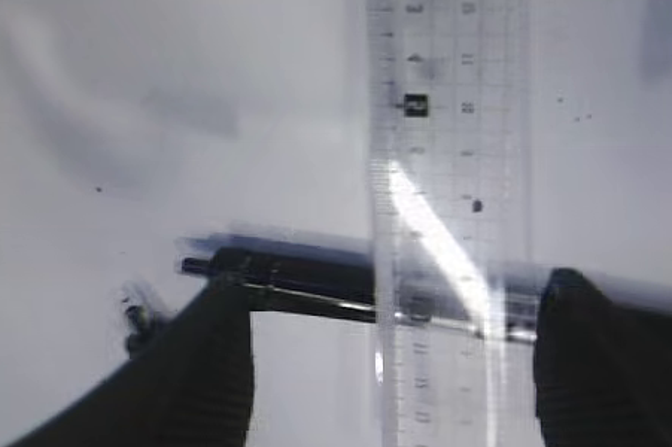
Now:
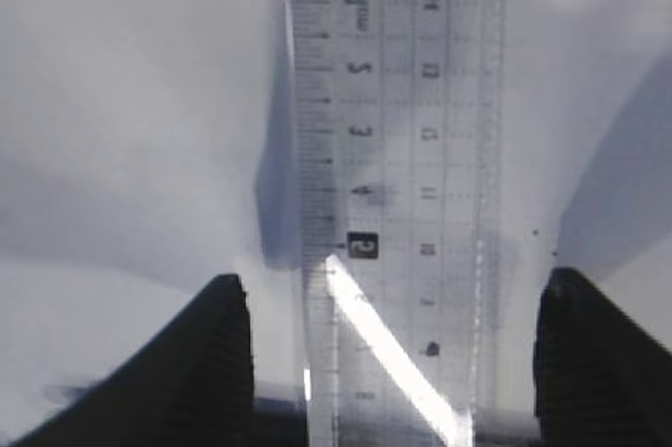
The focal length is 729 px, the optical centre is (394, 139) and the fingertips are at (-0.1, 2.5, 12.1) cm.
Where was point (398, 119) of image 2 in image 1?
out of view
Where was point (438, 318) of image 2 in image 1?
[477, 168]
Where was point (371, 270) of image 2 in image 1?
[422, 126]
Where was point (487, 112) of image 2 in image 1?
out of view
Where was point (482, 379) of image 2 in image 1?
[516, 227]
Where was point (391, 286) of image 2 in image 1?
[438, 141]
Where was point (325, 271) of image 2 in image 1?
[387, 128]
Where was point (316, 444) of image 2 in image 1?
[380, 279]
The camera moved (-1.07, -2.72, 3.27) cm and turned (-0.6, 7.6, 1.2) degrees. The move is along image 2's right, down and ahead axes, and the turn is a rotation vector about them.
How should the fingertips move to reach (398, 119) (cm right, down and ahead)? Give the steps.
Match in image 1: out of view, so can't triangulate
Depth ≈ 11.5 cm
Right of the camera = (x - centre x) * depth / focal length = (398 - 394) * 11.5 / 729 = 0.1 cm
Down from the camera = (y - centre y) * depth / focal length = (119 - 139) * 11.5 / 729 = -0.3 cm
From the fingertips = (right, down, depth) - fingertips = (0.1, -0.3, 11.5) - (-0.1, 2.5, 12.1) = (0.2, -2.8, -0.6) cm
If I closed now, would that point be between the fingertips? no
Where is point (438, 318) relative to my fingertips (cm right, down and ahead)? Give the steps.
Match in image 1: (477, 168)
Lens distortion: small
Corrected for the turn = (477, 168) rotated by (0.6, -7.6, -1.2) degrees = (380, 159)
Parallax in y = 159 - 318 = -159 px
Pixels from centre = 159 - 139 = 20 px
Depth = (focal length * move down - pixels from centre * move ahead) / parallax = (729 * (-2.72) - 20 * 3.27) / (-159) = (-1982.88 - 65.4) / (-159) = -2048.28 / (-159) = 12.9 cm
Right of the camera = (x - centre x) * depth / focal length = (438 - 394) * 12.9 / 729 = 0.8 cm
Down from the camera = (y - centre y) * depth / focal length = (318 - 139) * 12.9 / 729 = 3.2 cm
From the fingertips = (right, down, depth) - fingertips = (0.8, 3.2, 12.9) - (-0.1, 2.5, 12.1) = (0.9, 0.7, 0.8) cm
If I closed now, would that point be between the fingertips? yes
